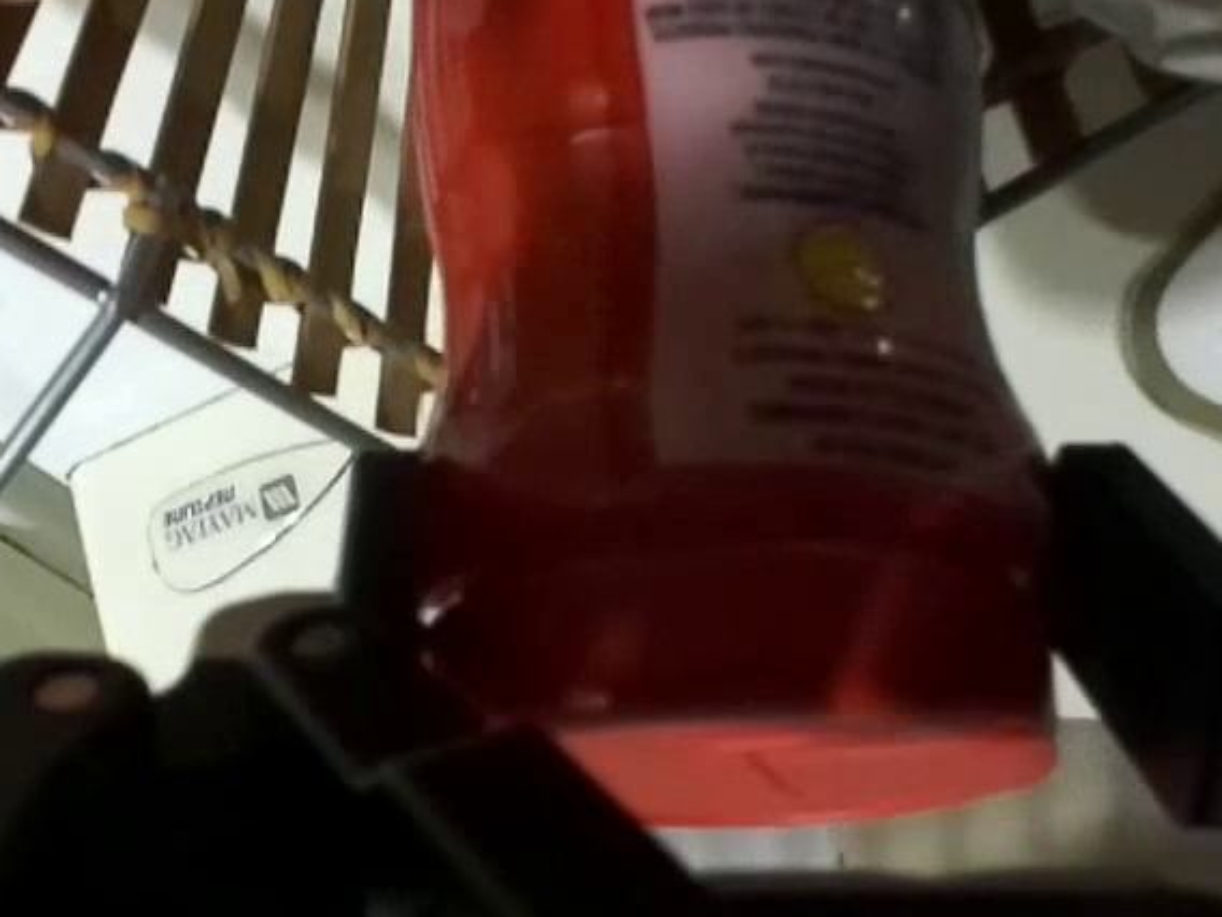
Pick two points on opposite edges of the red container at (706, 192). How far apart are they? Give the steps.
Real span ≈ 5.5 cm
Edges: (436, 261), (972, 243)
Span in the image = sqrt((972 - 436)^2 + (261 - 243)^2) = 536 px
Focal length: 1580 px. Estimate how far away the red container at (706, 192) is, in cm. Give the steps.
Depth = focal length * real span / span in the image = 1580 * 5.5 / 536 = 16.2 cm
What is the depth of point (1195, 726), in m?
0.133
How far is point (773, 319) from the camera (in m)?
0.145
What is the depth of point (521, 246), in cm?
15.8
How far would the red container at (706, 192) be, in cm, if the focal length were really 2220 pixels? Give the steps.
Depth = focal length * real span / span in the image = 2220 * 5.5 / 536 = 22.8 cm
